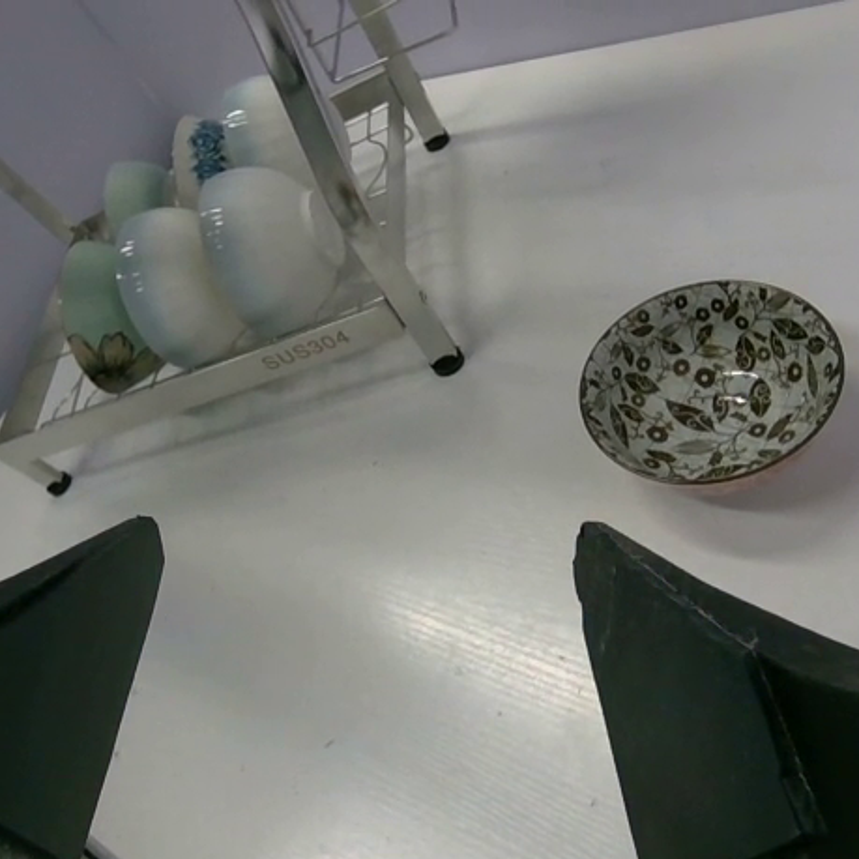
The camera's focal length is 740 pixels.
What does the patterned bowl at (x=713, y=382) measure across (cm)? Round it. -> About 12 cm
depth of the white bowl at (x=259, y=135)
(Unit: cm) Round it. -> About 54 cm
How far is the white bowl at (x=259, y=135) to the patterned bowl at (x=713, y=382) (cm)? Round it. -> About 36 cm
